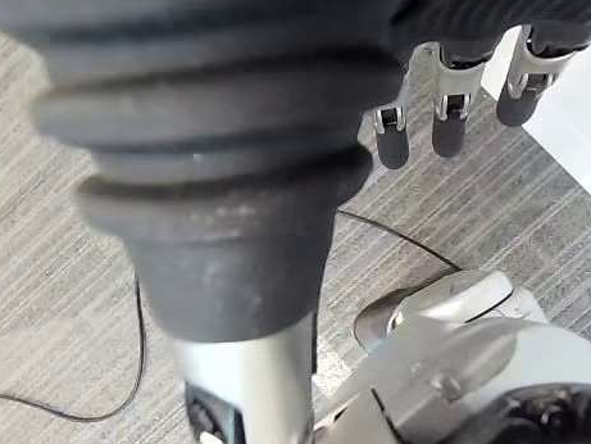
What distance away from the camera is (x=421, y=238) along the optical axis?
1.825ft

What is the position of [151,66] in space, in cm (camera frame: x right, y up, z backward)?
(-1.7, 1.8, -4.7)

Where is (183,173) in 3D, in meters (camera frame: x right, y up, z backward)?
(-0.015, 0.006, -0.053)

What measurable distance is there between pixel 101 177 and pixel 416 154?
1.839ft

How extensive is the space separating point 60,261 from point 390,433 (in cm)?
68.9

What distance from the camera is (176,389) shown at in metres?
0.605

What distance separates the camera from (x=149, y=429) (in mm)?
608

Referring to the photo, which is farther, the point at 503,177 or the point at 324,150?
the point at 503,177

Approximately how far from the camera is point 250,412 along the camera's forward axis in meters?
0.070

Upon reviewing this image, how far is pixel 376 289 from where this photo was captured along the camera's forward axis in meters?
0.567

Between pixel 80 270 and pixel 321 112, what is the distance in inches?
27.65

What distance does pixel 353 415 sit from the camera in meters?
0.120

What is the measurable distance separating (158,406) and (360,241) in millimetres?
401

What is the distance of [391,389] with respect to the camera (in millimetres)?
132

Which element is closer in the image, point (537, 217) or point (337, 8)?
point (337, 8)

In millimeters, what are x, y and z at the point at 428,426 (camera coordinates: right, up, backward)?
(35, -53, -97)

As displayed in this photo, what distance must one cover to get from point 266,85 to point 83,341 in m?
0.715

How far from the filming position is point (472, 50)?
143 mm

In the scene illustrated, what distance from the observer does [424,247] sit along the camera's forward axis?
1.839ft

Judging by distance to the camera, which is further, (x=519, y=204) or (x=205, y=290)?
(x=519, y=204)

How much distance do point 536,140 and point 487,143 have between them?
7.0cm
